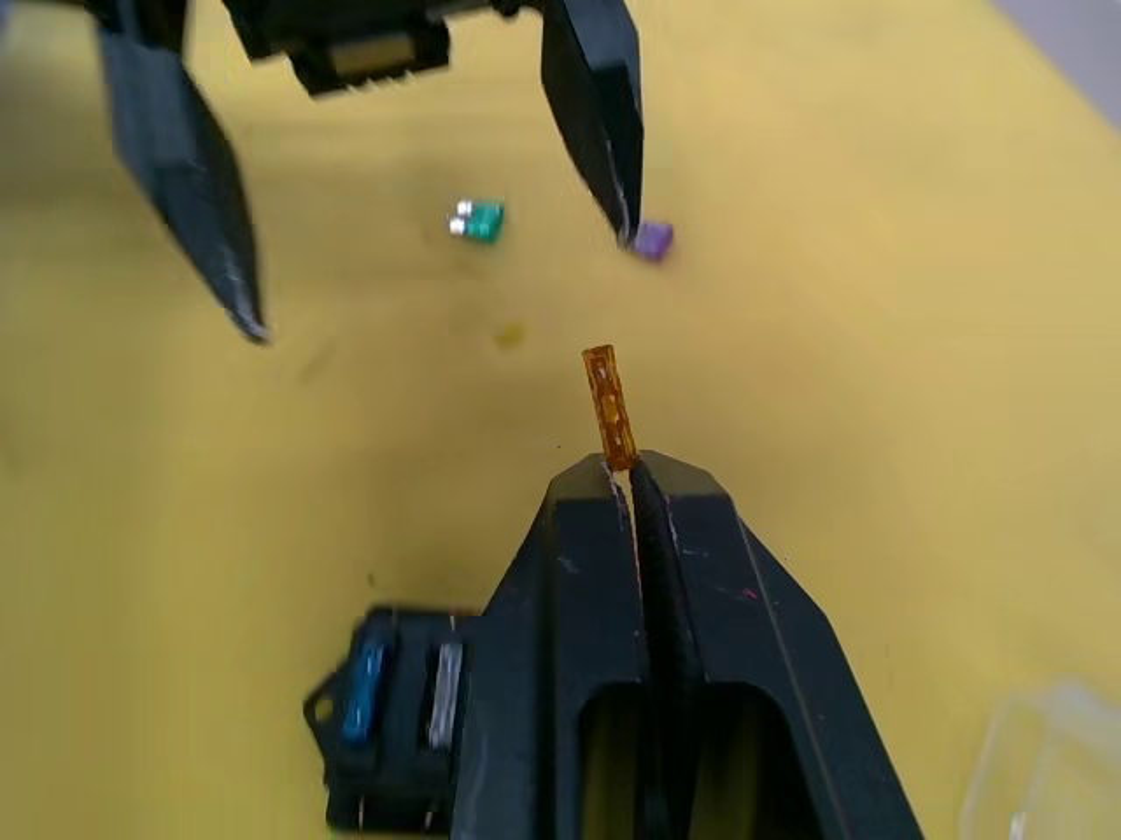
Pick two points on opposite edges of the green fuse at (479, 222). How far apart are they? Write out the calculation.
Actual span ≈ 2.0 cm
Endpoints: (449, 222), (503, 222)
Span in the image = 503 − 449 = 54 px
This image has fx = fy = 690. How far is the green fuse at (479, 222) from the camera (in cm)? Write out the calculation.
Depth = focal length × actual span / span in the image = 690 × 2.0 / 54 = 25.6 cm
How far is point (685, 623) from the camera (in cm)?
6.4
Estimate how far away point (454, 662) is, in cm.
15.1
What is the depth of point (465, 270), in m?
0.247
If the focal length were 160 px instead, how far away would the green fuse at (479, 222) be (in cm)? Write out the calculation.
Depth = focal length × actual span / span in the image = 160 × 2.0 / 54 = 5.9 cm
